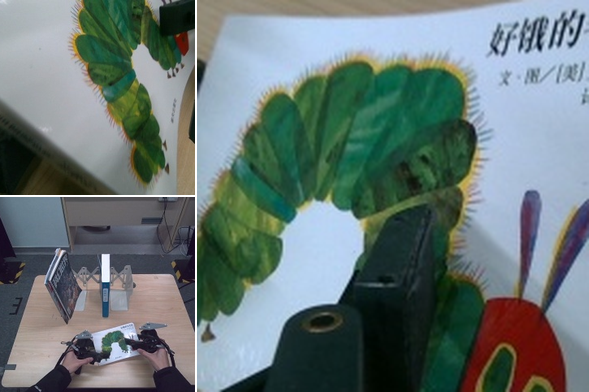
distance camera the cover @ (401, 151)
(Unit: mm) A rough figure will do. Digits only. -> 109
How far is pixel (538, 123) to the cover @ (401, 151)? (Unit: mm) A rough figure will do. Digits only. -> 34
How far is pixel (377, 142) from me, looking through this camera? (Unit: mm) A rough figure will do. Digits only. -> 116
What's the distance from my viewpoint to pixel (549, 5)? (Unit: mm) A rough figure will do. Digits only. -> 92
